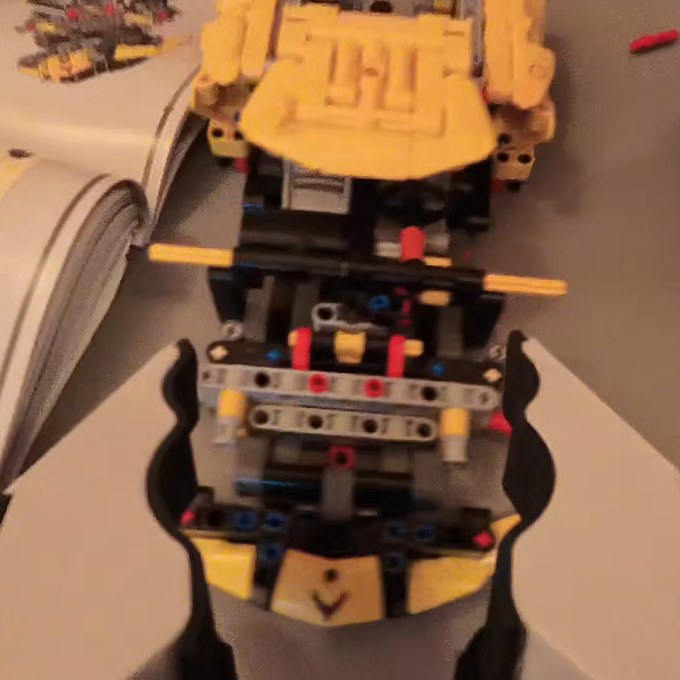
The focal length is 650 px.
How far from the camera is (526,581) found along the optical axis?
74 mm

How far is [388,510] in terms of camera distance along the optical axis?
175 millimetres

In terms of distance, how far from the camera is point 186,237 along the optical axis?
24.8 centimetres

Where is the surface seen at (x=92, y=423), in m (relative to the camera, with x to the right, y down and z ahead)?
(-0.039, 0.014, 0.104)

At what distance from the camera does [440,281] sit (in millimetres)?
188

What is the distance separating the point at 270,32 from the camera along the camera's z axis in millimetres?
231

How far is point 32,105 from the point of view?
0.815ft

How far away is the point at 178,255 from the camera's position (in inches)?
7.62

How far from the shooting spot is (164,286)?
0.777 feet

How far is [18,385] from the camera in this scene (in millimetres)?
188
